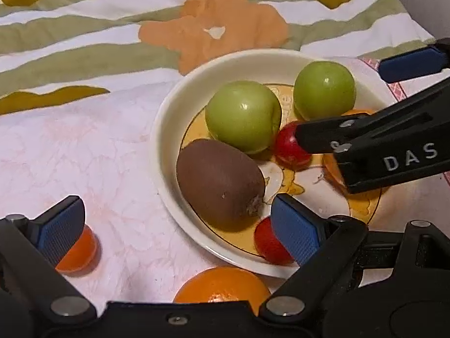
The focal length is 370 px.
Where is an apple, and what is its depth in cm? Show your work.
Position in the image: (242, 112)
Opposite edges: (210, 99), (278, 129)
Size in pixels = √((278 − 210)² + (129 − 99)²) = 74 px
Physical size ≈ 5.3 cm
Depth = focal length × physical size / size in pixels = 370 × 5.3 / 74 = 26.5 cm
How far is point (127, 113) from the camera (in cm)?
31.5
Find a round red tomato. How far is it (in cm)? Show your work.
Position in the image: (283, 146)
Opposite edges: (282, 127), (298, 169)
Size in pixels = √((298 − 282)² + (169 − 127)²) = 45 px
Physical size ≈ 3.3 cm
Depth = focal length × physical size / size in pixels = 370 × 3.3 / 45 = 27.1 cm
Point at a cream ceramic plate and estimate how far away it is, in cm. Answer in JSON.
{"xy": [180, 124], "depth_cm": 28.1}
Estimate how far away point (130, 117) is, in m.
0.31
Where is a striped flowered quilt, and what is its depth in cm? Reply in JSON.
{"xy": [57, 17], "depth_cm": 71.0}
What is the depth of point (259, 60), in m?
0.31
